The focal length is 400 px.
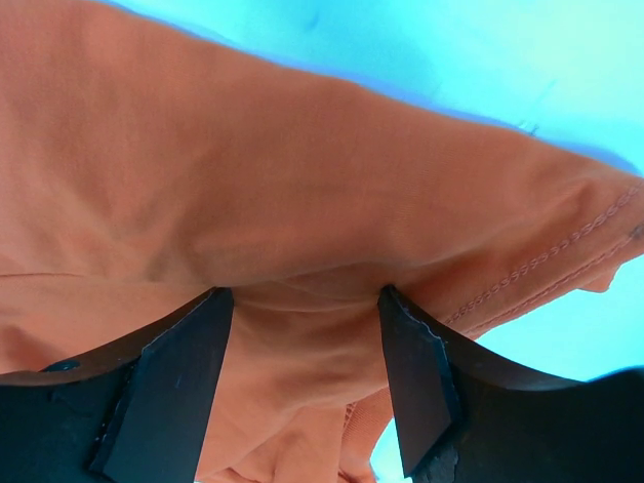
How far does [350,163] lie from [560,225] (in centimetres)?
6.7

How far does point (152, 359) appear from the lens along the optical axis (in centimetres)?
7.9

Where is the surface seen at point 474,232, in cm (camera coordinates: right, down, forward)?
(4.6, -0.3, 12.2)

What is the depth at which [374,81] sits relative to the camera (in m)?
0.11

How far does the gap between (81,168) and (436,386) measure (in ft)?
0.41

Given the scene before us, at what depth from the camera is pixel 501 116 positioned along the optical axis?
10.9 cm

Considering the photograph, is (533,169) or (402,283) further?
(402,283)

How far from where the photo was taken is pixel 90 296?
0.518 ft

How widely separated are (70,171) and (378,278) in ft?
0.35

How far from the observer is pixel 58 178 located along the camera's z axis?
0.13 meters

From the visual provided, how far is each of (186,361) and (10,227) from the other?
3.83 inches

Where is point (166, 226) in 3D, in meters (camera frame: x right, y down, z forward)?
(-0.052, -0.005, 0.135)

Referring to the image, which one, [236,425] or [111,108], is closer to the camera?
[111,108]

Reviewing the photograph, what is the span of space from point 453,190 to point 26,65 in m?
0.13

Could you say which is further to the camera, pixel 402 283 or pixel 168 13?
pixel 402 283

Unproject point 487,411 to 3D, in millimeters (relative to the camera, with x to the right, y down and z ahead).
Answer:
(24, 25, 57)

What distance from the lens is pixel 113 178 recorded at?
0.13 metres

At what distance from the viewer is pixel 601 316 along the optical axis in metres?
0.14

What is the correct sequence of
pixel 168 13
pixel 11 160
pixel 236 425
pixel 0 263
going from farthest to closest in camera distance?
pixel 236 425 → pixel 0 263 → pixel 11 160 → pixel 168 13

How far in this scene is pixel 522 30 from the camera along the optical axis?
0.319 ft

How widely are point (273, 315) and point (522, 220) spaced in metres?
0.09

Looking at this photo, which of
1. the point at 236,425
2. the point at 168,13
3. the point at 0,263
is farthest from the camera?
the point at 236,425

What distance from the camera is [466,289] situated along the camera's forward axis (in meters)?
0.13
